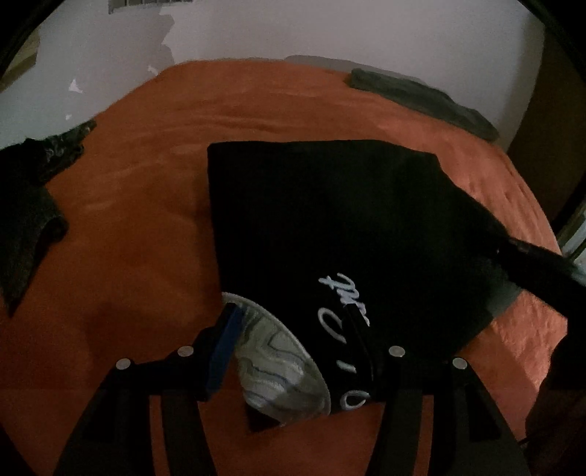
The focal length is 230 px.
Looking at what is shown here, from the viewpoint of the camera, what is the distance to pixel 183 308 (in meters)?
0.181

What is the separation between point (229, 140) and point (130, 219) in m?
0.207

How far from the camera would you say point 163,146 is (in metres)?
0.317

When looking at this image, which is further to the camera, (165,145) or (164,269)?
(165,145)

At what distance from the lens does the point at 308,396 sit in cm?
10.0

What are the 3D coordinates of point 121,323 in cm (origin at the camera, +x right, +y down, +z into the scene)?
(-16.4, 7.5, 16.3)

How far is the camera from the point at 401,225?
221 mm

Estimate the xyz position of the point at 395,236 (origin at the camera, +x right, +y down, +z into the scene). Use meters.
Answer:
(0.106, -0.010, 0.212)

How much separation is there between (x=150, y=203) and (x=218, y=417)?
251mm

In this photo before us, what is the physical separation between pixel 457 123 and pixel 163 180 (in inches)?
33.03

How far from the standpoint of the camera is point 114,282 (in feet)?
0.602

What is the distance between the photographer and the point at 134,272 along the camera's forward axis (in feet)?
0.633

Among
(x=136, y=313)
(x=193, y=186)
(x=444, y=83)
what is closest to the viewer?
(x=136, y=313)

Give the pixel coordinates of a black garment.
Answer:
(329, 219)

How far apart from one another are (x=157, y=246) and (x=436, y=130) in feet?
2.191

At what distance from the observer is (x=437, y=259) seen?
20.4cm

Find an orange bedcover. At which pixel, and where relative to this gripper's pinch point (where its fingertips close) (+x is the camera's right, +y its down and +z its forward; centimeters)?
(146, 227), offset (-16.8, -5.7, 9.3)

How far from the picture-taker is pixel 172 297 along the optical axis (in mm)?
185
